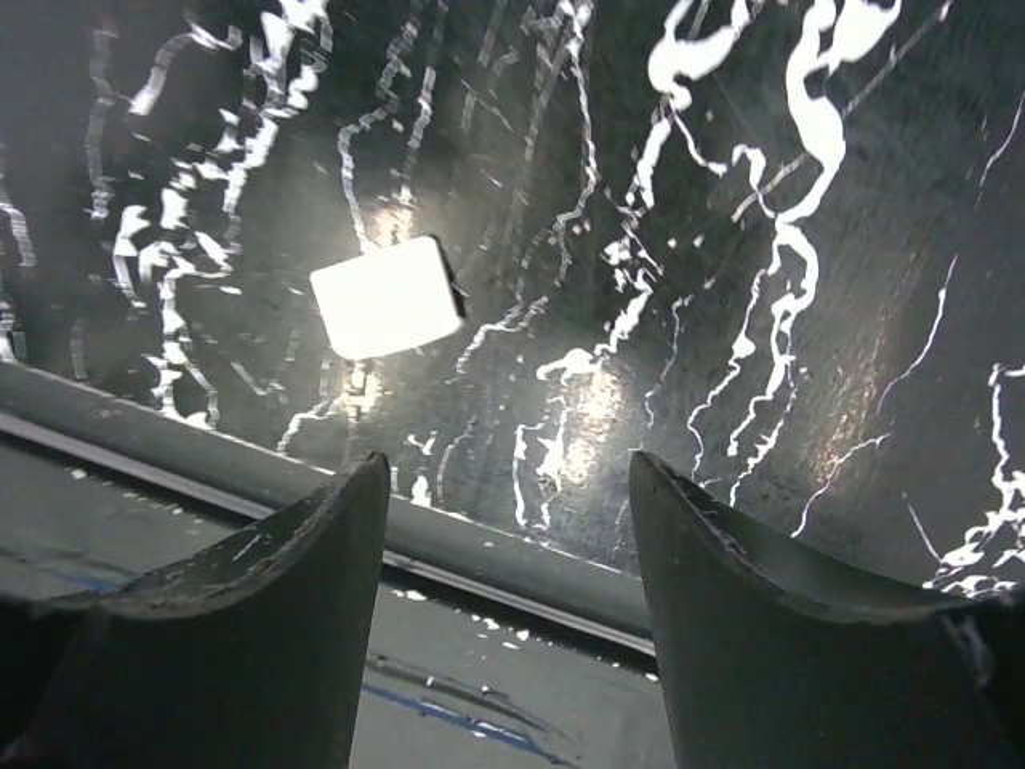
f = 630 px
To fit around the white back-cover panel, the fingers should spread 53 millimetres.
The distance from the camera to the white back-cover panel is 228 millimetres.
